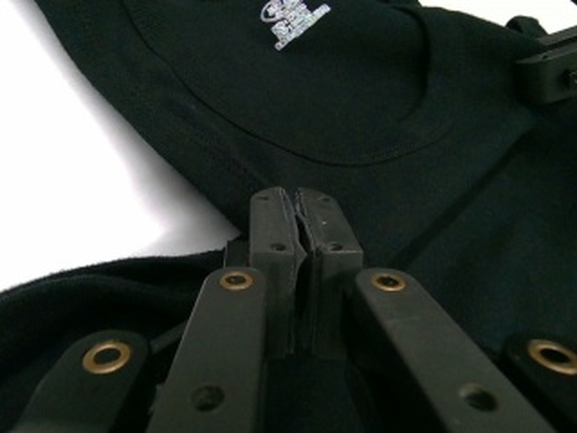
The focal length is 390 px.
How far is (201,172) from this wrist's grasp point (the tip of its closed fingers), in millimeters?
43

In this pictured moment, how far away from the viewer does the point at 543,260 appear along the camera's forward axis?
186 millimetres

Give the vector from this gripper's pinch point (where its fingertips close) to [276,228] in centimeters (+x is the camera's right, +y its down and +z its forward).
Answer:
(-0.5, 0.1, -2.0)

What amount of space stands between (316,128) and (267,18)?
64mm

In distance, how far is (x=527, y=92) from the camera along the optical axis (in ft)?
0.692

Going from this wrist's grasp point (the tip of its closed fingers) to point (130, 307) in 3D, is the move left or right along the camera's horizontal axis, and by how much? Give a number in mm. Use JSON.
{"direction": "left", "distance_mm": 42}

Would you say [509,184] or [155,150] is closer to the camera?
[155,150]

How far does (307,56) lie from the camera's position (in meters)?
0.191

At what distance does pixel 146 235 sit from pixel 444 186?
0.129 meters

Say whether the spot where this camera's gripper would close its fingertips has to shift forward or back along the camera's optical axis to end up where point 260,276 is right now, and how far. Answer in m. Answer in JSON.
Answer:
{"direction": "back", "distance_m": 0.036}

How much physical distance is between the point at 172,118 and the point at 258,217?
0.068m

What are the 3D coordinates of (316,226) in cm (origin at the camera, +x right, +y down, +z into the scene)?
(0.6, 0.2, 9.3)

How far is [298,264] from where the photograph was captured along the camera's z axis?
86 millimetres

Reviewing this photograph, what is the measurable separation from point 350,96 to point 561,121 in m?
0.138

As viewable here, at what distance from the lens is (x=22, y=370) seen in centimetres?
8.6

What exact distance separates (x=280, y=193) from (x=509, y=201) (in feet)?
0.458

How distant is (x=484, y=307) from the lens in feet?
0.527

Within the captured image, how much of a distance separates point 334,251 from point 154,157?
85 millimetres

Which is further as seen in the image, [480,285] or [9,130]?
[480,285]

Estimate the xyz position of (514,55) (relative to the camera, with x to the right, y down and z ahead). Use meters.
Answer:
(0.117, -0.084, 0.210)

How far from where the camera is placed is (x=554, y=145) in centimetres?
22.9

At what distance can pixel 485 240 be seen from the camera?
18.0 centimetres

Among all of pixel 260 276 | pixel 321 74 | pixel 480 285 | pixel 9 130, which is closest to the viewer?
pixel 260 276

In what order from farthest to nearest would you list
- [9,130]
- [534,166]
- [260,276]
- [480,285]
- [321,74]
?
1. [534,166]
2. [321,74]
3. [480,285]
4. [9,130]
5. [260,276]

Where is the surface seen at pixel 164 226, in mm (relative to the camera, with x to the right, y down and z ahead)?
(-43, 3, 133)

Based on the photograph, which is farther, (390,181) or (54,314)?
(390,181)

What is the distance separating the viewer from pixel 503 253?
0.589ft
